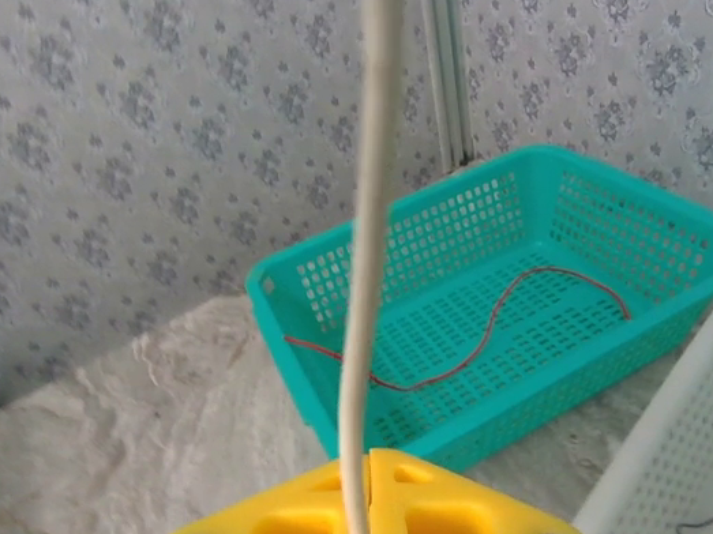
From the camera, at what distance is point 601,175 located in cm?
49.9

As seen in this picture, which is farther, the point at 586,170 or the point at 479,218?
the point at 479,218

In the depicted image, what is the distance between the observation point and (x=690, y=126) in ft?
1.691

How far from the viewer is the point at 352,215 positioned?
31.61 inches

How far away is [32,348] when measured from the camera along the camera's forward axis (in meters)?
0.633

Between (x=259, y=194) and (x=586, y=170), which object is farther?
(x=259, y=194)

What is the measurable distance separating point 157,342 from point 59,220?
17.3 cm

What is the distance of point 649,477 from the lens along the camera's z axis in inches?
11.08

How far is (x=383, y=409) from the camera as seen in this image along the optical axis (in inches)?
18.12

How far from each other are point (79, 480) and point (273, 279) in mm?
252

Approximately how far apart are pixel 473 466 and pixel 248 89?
0.488m

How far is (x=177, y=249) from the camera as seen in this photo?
2.226 feet

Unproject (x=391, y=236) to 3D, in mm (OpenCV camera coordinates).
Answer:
(35, -30, 531)

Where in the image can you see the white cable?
[372,222]

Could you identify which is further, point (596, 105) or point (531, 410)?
point (596, 105)

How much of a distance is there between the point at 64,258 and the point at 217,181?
196mm

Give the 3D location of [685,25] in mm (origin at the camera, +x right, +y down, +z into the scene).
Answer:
(297, -219, 477)

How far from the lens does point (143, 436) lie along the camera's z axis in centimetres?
50.1
